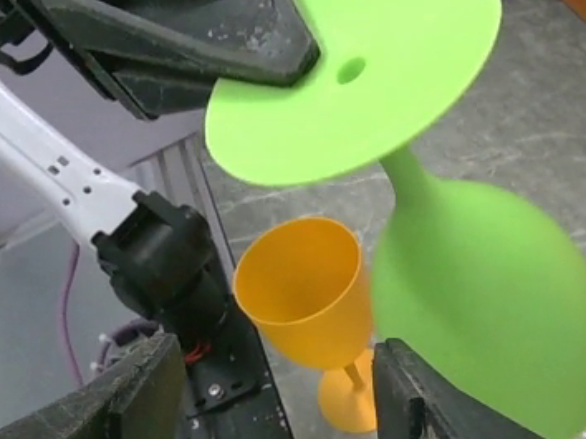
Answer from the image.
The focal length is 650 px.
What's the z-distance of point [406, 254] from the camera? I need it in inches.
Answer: 7.5
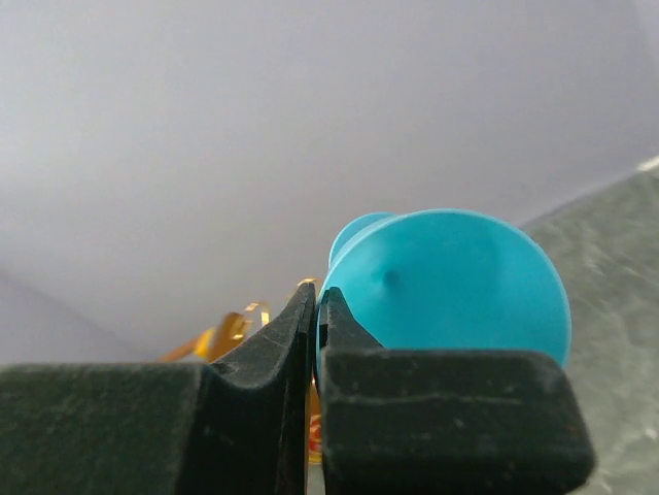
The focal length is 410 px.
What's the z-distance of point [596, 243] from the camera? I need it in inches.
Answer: 24.8
